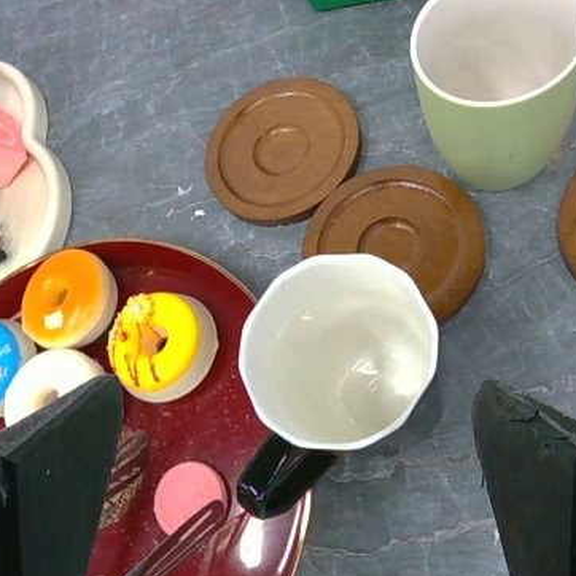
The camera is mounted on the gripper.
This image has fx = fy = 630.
<question>Which side of the pale green mug is its near side to the gripper, right or left, as the camera sees it?</question>
<answer>Left</answer>
<question>Would a small move of the gripper to the camera's right take it farther from the pale green mug?</question>
<answer>No</answer>
